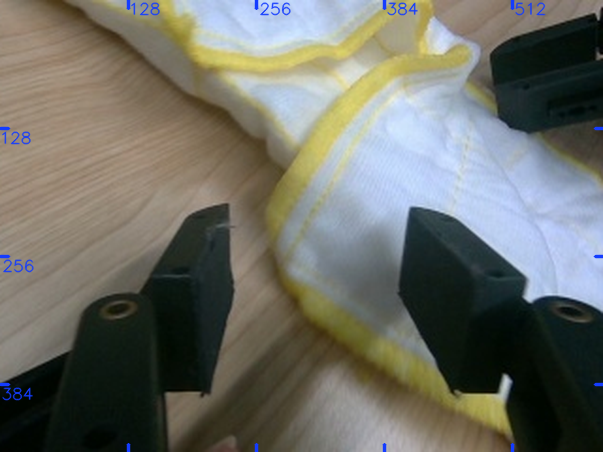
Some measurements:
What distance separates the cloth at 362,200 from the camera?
Approx. 118 millimetres.
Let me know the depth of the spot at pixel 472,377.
Approx. 76 millimetres.
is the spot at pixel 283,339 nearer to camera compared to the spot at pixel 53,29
Yes.
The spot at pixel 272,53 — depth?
Approx. 131 millimetres.
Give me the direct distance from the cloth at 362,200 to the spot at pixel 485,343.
Approx. 54 millimetres.
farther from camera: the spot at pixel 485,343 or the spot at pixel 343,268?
The spot at pixel 343,268.
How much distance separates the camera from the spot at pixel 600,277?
Approx. 157 millimetres.
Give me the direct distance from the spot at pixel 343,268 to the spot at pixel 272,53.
Approx. 72 millimetres.
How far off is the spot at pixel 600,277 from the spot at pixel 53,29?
Approx. 225 millimetres.
